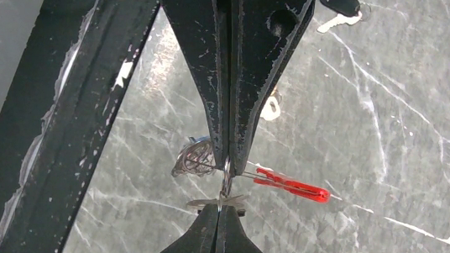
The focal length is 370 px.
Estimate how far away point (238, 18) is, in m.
0.103
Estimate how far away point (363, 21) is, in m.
0.416
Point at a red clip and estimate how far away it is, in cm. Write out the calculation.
Pixel: (311, 192)
Edge pixels: (266, 177), (328, 198)
Size in the image = √((328 - 266)² + (198 - 177)²) = 65 px
Real size ≈ 7.5 cm
Distance = focal length · real size / size in the image = 370 · 7.5 / 65 = 42.7 cm
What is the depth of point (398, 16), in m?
0.417
